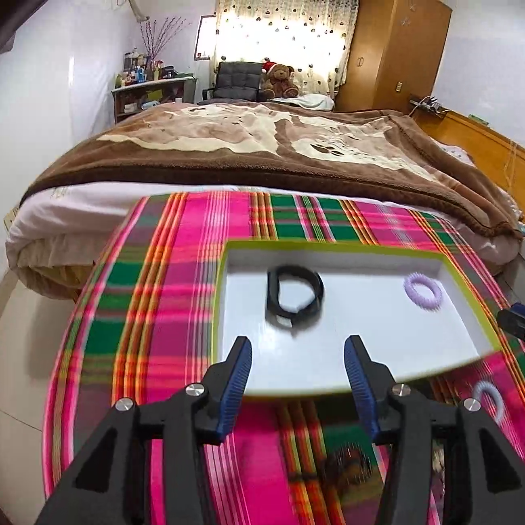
### Planning a pinch grasp: is the black wristband narrower than the 2.5 cm finger gap? (yes/no)
no

### The shallow lime-rimmed tray @ (366, 301) from the plaid cloth @ (137, 336), distance? Give it in centimeters. Just the number.
22.2

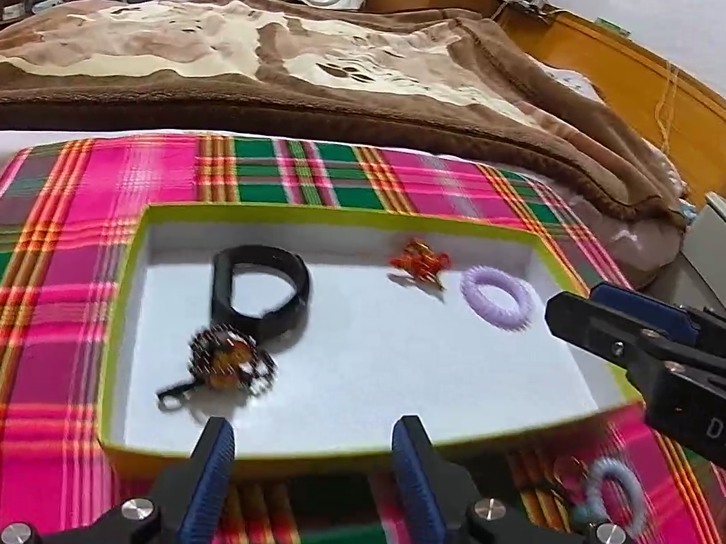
### The black wristband @ (266, 327) from the shallow lime-rimmed tray @ (384, 349), distance? Give it in centimeters. Just the number.
6.6

